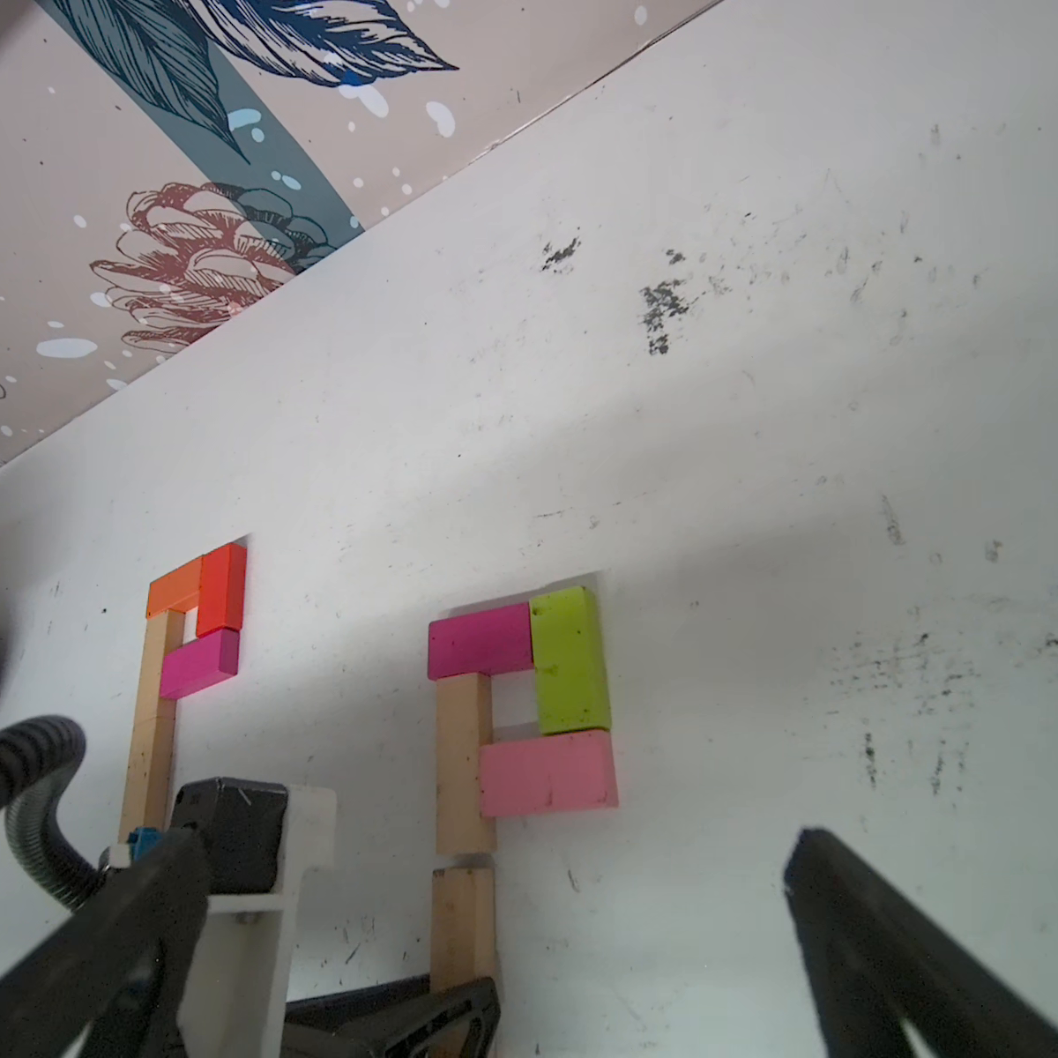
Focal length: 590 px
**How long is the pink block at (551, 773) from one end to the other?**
Around 6.2 centimeters.

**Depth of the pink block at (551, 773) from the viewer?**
Around 25.9 centimeters.

